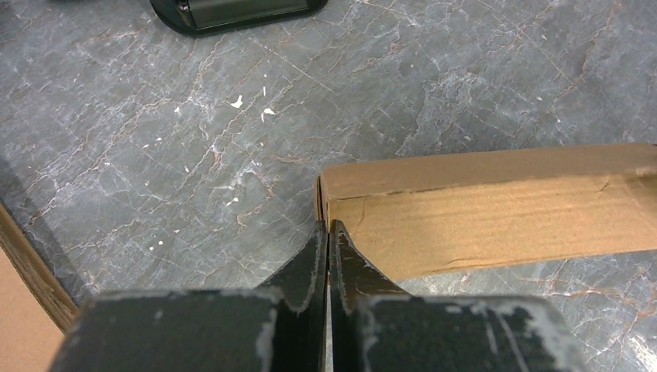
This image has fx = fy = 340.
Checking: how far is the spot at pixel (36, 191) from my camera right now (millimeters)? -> 240 mm
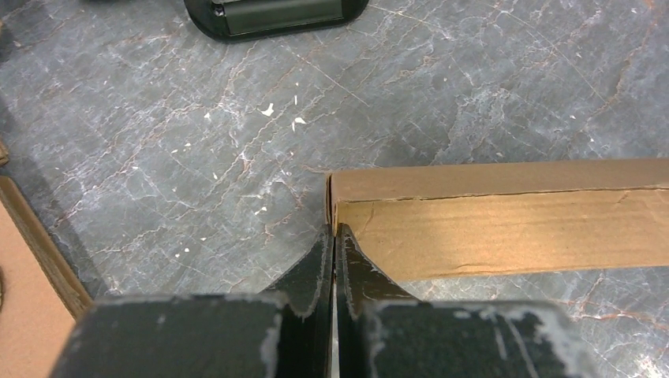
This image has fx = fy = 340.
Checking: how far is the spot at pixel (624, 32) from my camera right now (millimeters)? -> 295 mm
